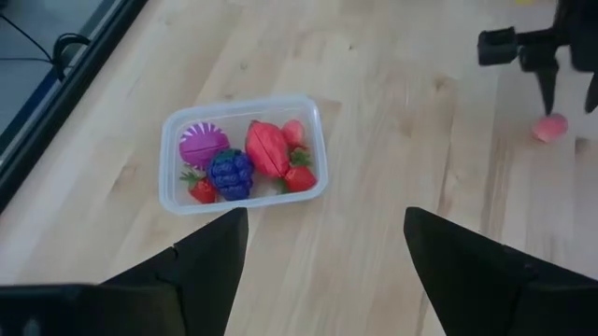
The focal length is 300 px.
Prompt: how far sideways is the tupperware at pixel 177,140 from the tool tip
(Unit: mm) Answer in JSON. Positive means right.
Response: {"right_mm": -149}

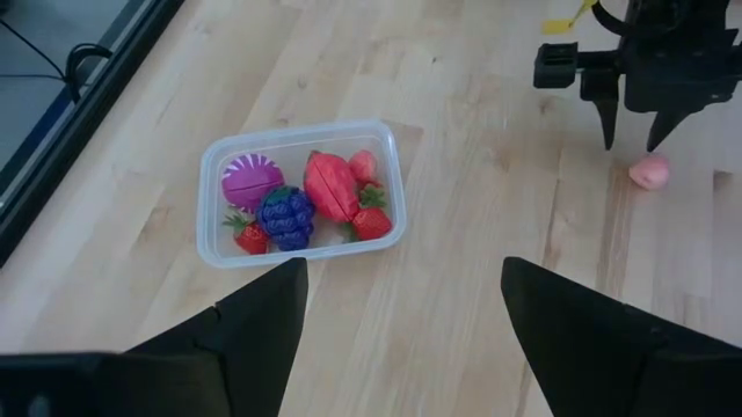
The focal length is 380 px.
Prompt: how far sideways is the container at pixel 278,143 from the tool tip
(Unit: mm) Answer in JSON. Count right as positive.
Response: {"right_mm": -98}

